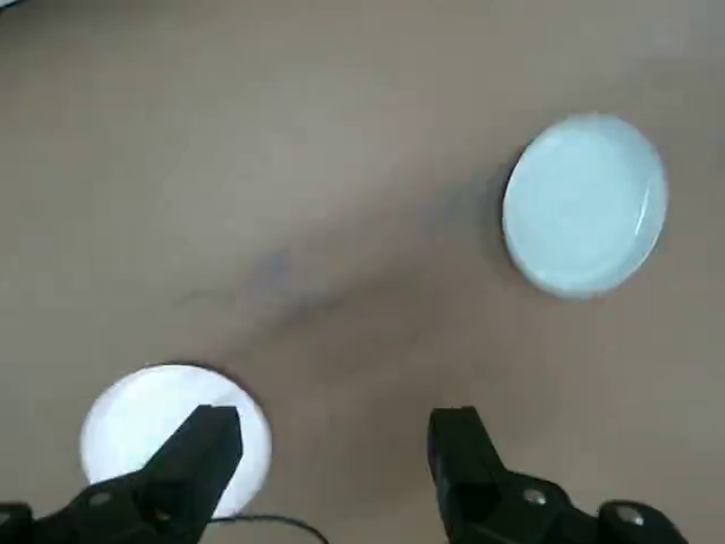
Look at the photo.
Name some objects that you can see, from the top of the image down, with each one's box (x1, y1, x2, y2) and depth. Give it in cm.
white plate: [503, 114, 667, 298], 47.6 cm
white plate: [80, 365, 272, 518], 44.7 cm

